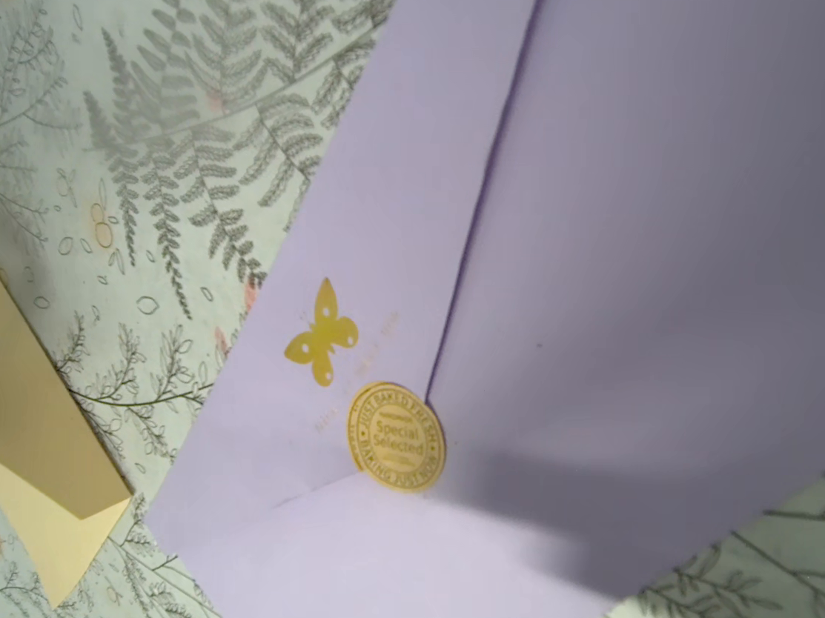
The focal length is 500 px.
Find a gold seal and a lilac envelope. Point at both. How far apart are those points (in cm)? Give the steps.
Gold seal: at (392, 424), depth ~ 12.2 cm
Lilac envelope: at (684, 221), depth ~ 8.3 cm
Offset across the image ~ 6.2 cm
Depth offset = 12.2 - 8.3 = 3.9 cm
Straight-line distance = sqrt(offset across the image**2 + depth offset**2) = sqrt(6.2**2 + 3.9**2) = 7.3 cm
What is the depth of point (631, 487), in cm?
9.7
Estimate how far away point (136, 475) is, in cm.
18.7
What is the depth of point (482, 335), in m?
0.105
